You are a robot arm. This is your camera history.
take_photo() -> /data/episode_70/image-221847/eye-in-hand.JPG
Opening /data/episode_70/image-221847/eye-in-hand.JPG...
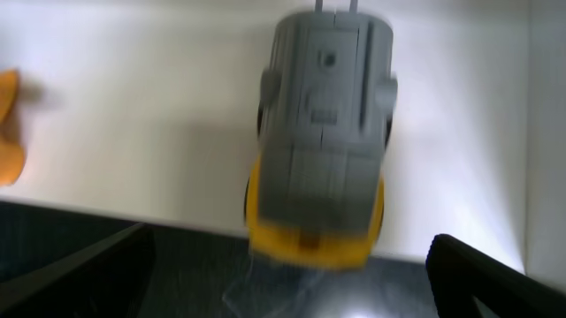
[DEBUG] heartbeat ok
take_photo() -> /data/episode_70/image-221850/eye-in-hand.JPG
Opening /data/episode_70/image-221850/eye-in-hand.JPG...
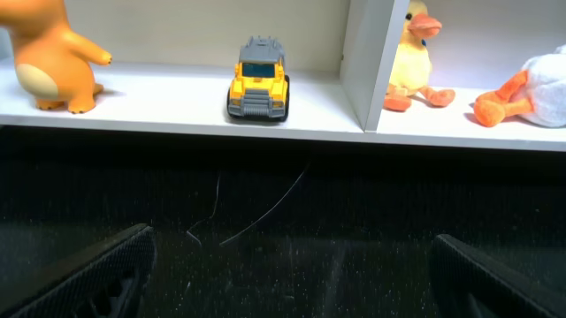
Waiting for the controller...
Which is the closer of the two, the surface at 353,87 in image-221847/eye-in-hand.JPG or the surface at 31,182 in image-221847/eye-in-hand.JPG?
The surface at 353,87 in image-221847/eye-in-hand.JPG.
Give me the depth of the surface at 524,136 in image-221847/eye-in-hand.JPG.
14.9 centimetres.
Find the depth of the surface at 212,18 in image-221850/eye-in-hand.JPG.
41.2 centimetres.
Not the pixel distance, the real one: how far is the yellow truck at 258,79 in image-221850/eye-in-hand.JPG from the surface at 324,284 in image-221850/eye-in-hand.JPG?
19.6 centimetres.
